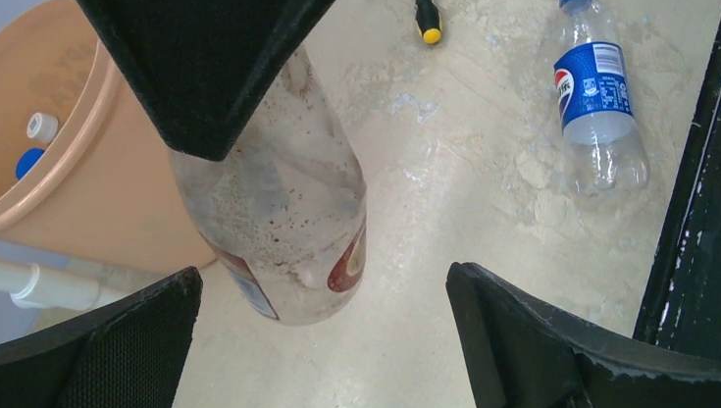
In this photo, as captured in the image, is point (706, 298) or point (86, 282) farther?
point (86, 282)

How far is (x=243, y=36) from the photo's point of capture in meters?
0.07

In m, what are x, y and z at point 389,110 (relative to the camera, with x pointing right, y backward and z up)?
(0.035, -0.504, 0.112)

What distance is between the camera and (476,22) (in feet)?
1.65

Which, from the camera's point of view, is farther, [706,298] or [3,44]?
[3,44]

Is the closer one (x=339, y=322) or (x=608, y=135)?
(x=608, y=135)

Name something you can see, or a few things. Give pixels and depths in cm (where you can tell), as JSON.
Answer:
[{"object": "dirty clear bottle", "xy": [275, 189]}, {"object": "Pepsi bottle", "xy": [595, 81], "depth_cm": 36.1}]

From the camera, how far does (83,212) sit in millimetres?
347

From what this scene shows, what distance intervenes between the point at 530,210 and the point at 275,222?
1.126 ft

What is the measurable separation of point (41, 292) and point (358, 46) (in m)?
0.45

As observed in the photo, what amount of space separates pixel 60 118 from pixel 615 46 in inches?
23.39

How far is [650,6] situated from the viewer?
1.411 feet

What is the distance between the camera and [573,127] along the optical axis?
36.9 centimetres

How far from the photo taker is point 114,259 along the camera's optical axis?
421 mm

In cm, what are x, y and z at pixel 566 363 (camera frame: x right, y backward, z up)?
(3.6, -7.5, -2.8)

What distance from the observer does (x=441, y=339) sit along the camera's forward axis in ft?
1.27

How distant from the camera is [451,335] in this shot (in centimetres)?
38.7

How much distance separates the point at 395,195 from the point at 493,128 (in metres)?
0.12
